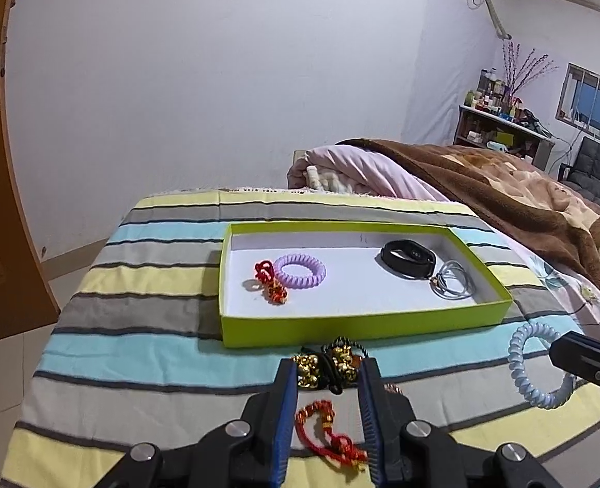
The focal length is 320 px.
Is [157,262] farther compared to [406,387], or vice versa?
[157,262]

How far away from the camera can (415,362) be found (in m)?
0.236

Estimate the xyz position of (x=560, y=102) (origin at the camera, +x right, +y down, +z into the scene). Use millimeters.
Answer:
(2037, -1255, 1734)

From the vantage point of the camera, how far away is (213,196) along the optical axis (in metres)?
0.481

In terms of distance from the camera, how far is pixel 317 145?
1.602 m

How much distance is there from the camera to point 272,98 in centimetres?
133.7

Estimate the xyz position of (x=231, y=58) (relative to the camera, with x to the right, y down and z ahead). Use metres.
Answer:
(-0.293, -0.772, 1.137)

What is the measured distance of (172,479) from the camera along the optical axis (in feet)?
0.186

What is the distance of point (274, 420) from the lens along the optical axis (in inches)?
2.99

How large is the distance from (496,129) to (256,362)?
268.5 cm

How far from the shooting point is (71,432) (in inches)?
5.87

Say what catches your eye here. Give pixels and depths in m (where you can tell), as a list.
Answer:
- gold bead bracelet (328, 367)
- green tray (362, 328): 0.242 m

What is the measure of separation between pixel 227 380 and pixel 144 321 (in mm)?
96

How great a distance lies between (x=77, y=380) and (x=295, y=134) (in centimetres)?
146.4

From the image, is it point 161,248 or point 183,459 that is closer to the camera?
point 183,459

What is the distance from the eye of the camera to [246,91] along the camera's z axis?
125.4cm

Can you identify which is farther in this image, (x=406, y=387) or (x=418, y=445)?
(x=406, y=387)

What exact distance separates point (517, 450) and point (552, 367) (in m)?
0.273
